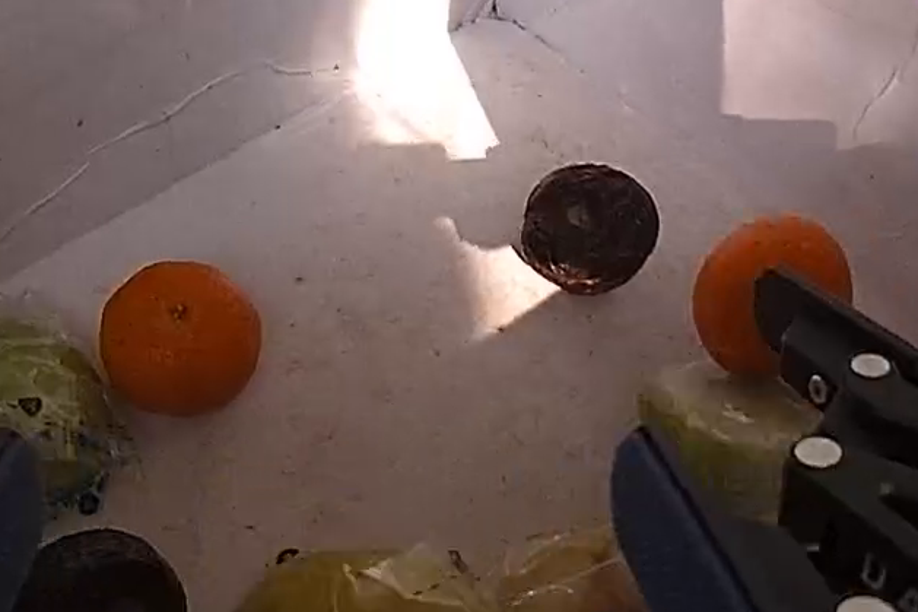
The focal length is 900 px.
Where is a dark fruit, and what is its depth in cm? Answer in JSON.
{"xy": [102, 611], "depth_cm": 17.1}
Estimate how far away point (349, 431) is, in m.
0.24
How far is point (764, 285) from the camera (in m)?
0.17
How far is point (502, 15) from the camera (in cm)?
36.0
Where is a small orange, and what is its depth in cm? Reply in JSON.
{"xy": [175, 327], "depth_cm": 21.6}
